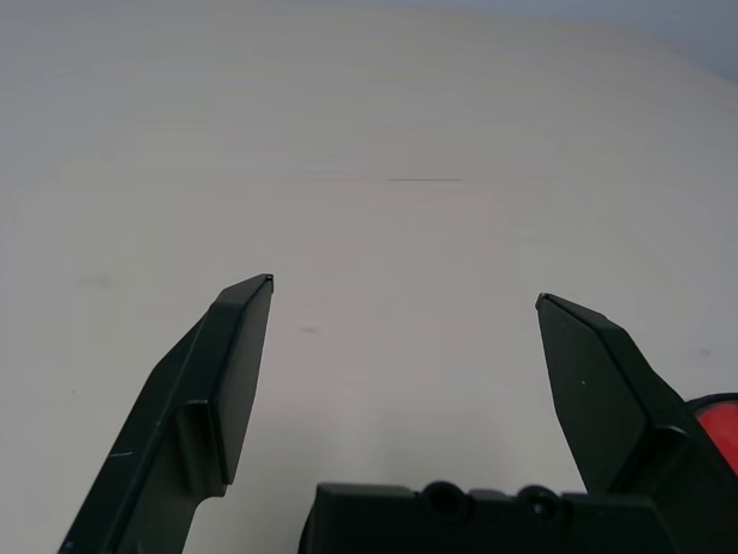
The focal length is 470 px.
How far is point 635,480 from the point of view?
0.279 ft

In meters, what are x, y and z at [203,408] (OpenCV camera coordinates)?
(-0.027, 0.022, 0.078)

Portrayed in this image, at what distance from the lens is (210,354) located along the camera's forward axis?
87 mm

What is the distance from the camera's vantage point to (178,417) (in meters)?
0.076

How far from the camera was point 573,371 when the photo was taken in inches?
4.21

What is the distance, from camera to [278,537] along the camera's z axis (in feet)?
0.622

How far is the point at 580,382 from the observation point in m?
0.103

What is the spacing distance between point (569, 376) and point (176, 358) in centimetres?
8.5

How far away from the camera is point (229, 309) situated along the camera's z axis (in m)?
0.099

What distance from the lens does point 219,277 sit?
0.283m

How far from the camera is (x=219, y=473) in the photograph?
0.087 m

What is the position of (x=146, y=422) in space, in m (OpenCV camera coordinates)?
(-0.035, 0.023, 0.073)

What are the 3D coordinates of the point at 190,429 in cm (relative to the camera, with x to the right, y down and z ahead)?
(-3.0, 2.5, 7.9)

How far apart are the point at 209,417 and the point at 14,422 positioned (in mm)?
190
